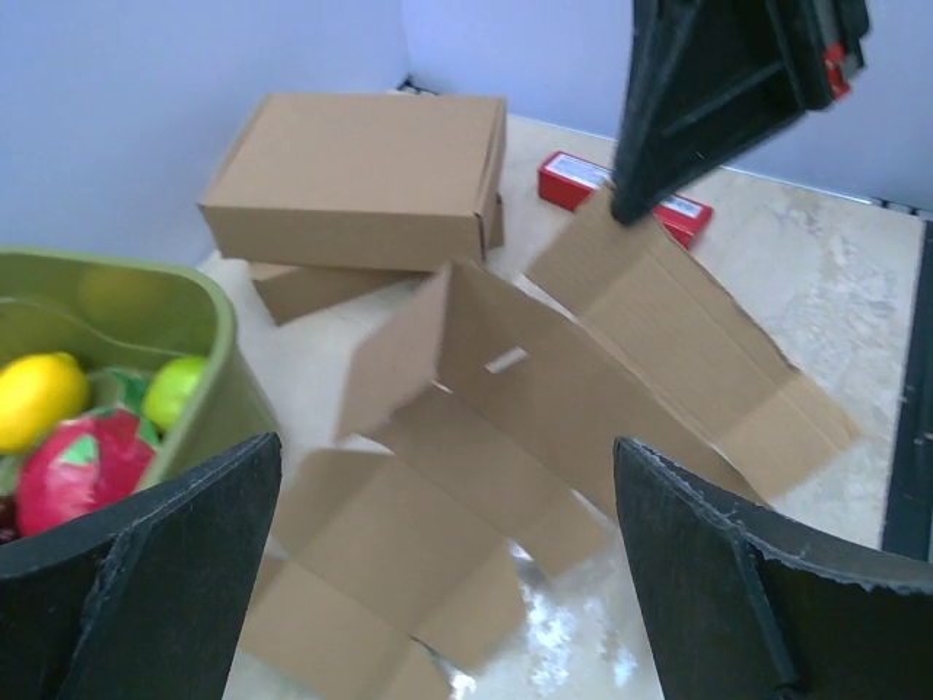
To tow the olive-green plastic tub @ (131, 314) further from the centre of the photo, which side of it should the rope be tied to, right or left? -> left
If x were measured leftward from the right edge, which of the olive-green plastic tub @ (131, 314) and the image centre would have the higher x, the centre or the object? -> the object
